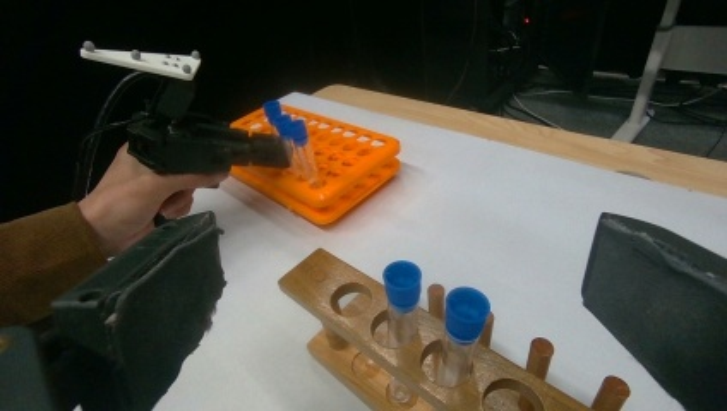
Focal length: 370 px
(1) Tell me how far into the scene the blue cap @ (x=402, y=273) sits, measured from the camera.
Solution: 161 millimetres
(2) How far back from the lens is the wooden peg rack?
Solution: 187 millimetres
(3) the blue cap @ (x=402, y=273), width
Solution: 15 millimetres
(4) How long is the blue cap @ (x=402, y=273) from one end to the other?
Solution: 21 millimetres
